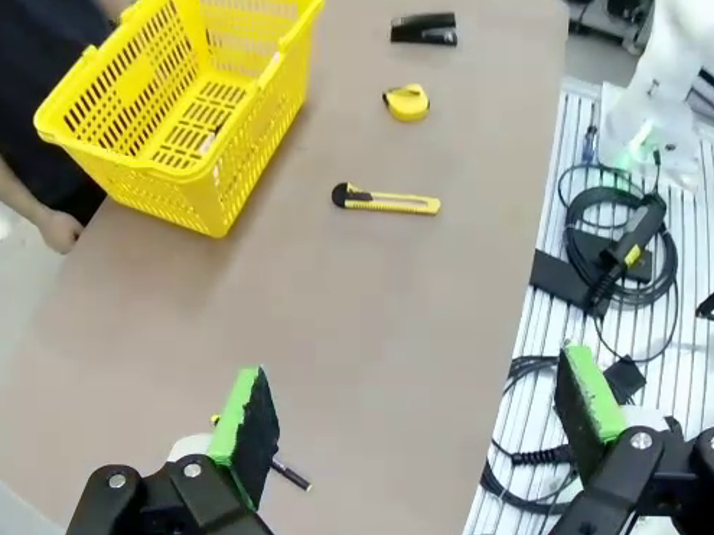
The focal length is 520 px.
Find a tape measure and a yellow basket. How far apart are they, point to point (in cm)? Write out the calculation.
Tape measure: at (407, 101), depth ≈ 78.2 cm
Yellow basket: at (176, 111), depth ≈ 76.8 cm
Difference in the image plane ≈ 36.0 cm
Depth difference = 78.2 - 76.8 = 1.4 cm
Total distance = √(difference in the image plane² + depth difference²) = √(36.0² + 1.4²) = 36.0 cm
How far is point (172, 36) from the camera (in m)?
0.72
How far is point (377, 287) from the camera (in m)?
0.64
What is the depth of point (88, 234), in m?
0.66
